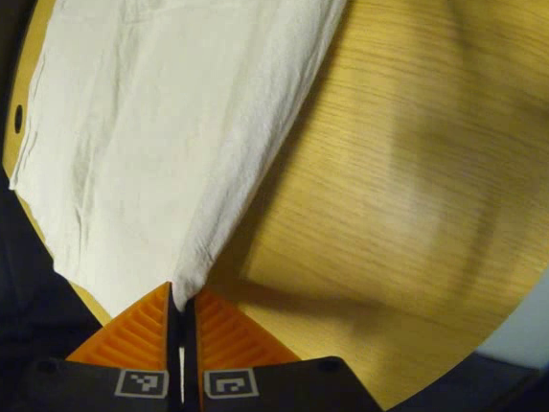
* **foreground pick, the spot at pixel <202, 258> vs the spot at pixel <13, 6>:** The spot at pixel <202, 258>.
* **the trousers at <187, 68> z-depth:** 150 mm.
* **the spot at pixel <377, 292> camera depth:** 120 mm.
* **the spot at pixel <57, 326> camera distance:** 455 mm.
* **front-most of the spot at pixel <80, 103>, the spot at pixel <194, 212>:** The spot at pixel <194, 212>.
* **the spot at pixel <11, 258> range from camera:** 401 mm.
